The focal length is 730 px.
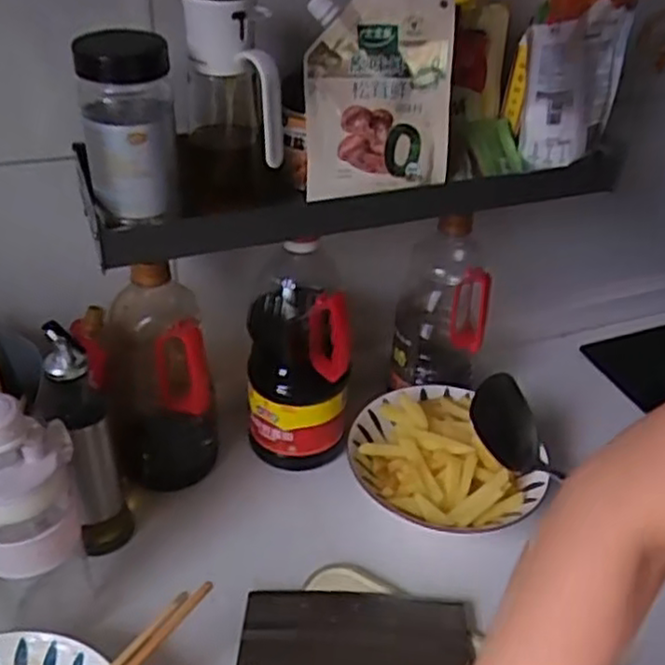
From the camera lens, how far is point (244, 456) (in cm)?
77.7

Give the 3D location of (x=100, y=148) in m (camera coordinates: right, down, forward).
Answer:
(-0.167, -0.132, 0.526)

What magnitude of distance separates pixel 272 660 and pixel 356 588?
3.94 inches

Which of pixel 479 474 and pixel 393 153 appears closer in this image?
pixel 393 153

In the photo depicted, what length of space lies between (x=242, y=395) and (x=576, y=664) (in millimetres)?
530

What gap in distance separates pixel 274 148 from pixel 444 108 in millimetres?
165

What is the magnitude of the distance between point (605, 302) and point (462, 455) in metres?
0.401

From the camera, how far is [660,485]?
0.347 metres

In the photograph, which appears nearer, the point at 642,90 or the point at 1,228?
the point at 1,228

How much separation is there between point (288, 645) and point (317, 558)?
0.307ft

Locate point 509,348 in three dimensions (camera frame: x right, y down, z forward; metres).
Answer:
(0.235, 0.021, 0.962)

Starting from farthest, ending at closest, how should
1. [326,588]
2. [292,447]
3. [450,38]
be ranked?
[292,447], [326,588], [450,38]

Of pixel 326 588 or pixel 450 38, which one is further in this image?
pixel 326 588

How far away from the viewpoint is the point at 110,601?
0.648 meters

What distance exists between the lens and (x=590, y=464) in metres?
0.388

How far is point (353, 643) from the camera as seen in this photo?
0.608 m

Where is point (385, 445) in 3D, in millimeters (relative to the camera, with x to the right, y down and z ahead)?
(54, 114, 732)

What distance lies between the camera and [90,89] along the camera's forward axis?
1.645 feet

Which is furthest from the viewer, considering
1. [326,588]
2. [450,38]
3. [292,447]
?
[292,447]

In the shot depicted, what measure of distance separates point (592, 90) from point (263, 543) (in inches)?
20.63

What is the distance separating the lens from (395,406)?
769mm

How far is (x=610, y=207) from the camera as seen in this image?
0.889 metres

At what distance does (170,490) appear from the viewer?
0.751 m
